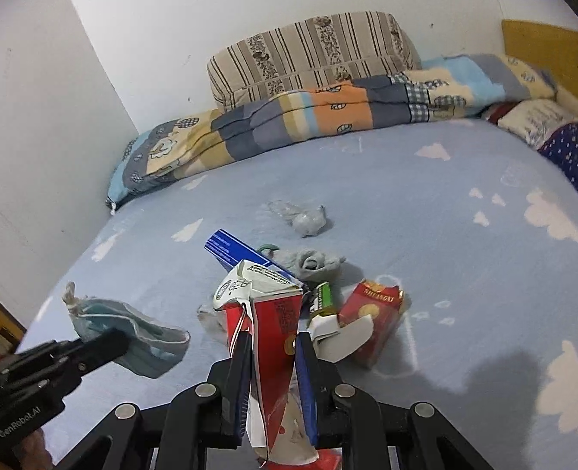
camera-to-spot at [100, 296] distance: 48.1 cm.
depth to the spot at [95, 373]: 30.2 cm.
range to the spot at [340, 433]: 5.7 cm.
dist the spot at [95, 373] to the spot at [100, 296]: 22.9 cm.
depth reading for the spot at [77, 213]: 79.6 cm.
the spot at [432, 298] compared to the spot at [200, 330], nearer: The spot at [432, 298].
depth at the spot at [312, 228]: 39.7 cm.
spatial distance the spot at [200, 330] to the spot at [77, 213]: 88.0 cm.
